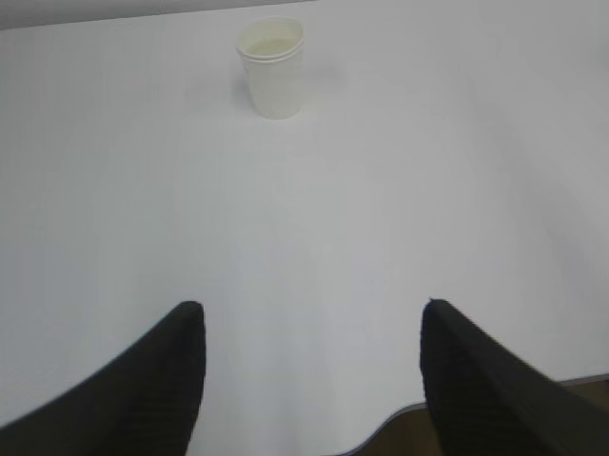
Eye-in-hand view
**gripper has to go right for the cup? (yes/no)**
No

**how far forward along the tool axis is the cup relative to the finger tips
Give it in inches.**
Around 17.0 in

